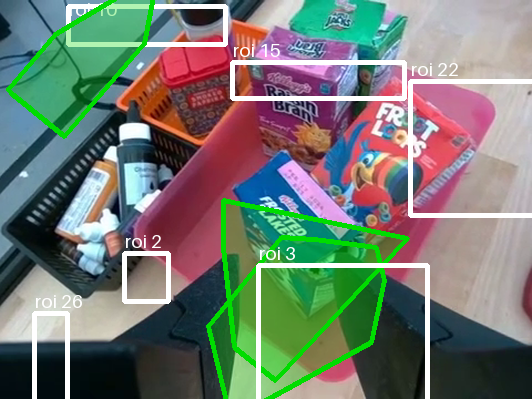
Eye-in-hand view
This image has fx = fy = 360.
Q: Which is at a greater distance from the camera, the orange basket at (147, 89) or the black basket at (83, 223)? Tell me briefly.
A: Looks like the orange basket.
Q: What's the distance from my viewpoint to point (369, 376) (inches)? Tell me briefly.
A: Somewhere near 3 inches.
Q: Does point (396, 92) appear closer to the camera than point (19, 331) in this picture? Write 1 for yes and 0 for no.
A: 1
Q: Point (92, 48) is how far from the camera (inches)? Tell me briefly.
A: It's 70 inches away.
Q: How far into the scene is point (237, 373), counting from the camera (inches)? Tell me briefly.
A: Maybe 11 inches.
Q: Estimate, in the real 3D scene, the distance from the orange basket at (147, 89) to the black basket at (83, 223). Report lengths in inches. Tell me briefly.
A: I'd say 6 inches.
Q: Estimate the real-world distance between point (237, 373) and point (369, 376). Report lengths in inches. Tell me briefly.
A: I'd say 9 inches.
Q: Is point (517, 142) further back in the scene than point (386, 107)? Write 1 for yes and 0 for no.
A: 1
